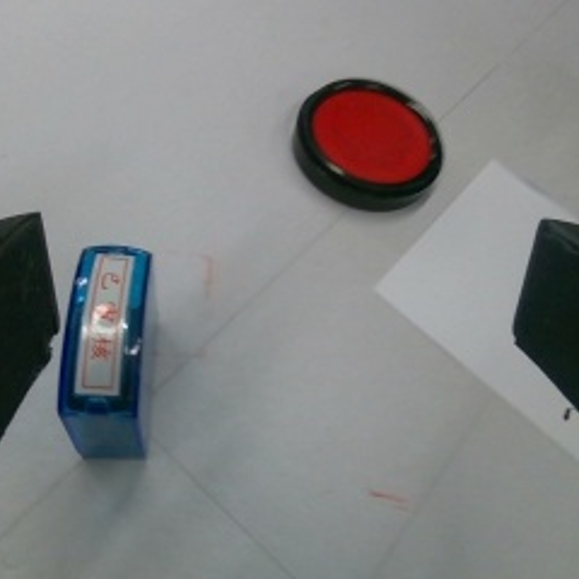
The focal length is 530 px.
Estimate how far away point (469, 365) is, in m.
0.203
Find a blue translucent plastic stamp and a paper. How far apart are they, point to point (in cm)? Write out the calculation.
Blue translucent plastic stamp: at (109, 319), depth ≈ 12.8 cm
Paper: at (452, 283), depth ≈ 22.0 cm
Offset across the image ≈ 12.0 cm
Depth offset = 22.0 - 12.8 = 9.2 cm
Distance = √(offset across the image² + depth offset²) = √(12.0² + 9.2²) = 15.1 cm
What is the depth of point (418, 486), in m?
0.178
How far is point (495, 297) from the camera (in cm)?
22.0
